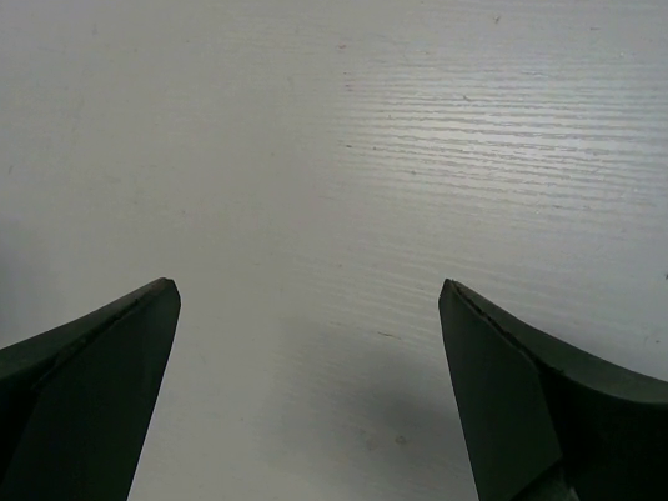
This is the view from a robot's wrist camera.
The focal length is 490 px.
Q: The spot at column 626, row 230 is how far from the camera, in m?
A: 0.203m from the camera.
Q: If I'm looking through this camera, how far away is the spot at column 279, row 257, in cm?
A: Around 26.5cm.
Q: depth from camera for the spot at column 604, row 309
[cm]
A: 20.6cm or so.
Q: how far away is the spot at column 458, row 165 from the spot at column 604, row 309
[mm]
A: They're about 88mm apart.
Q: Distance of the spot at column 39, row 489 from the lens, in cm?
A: Roughly 8.0cm from the viewpoint.
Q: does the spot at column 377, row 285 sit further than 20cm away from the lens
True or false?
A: true
